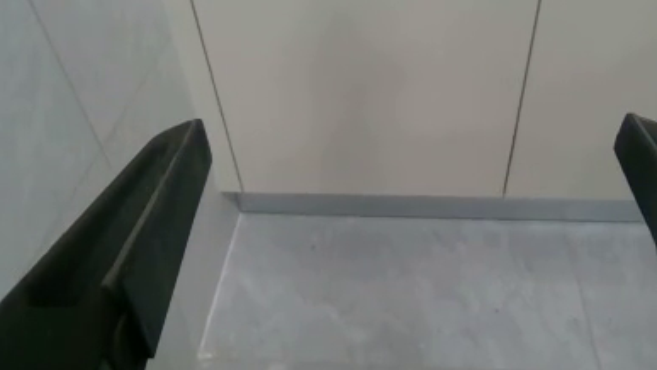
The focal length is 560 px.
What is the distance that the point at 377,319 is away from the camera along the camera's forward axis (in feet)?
2.79

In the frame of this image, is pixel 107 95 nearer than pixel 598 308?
Yes

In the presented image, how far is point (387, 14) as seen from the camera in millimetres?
646

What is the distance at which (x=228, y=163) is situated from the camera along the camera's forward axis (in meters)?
0.85

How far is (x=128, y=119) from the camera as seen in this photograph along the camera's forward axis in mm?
602

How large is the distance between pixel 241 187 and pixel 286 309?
0.670ft

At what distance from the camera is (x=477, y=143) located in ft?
2.55

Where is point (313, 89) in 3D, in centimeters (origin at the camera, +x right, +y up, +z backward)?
(-2.0, 12.9, -73.7)

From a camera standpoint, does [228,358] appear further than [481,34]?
Yes

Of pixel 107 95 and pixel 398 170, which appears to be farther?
pixel 398 170

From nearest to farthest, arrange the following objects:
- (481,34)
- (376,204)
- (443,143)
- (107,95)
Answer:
(107,95)
(481,34)
(443,143)
(376,204)

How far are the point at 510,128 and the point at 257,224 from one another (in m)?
0.48

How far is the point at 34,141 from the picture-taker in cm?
45.1

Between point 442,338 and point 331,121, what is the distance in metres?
0.36

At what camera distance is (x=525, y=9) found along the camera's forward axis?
62.2 centimetres

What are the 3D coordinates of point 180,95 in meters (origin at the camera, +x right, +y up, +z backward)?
(-0.192, 0.118, -0.732)

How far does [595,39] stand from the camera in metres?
0.64

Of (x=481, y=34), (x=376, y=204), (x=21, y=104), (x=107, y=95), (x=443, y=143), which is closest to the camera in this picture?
(x=21, y=104)

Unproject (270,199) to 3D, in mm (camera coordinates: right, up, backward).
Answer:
(-100, -24, -987)

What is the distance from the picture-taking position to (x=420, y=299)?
2.846ft

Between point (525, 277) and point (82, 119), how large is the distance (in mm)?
685

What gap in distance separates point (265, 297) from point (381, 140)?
31.9 cm

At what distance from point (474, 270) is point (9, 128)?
0.70m
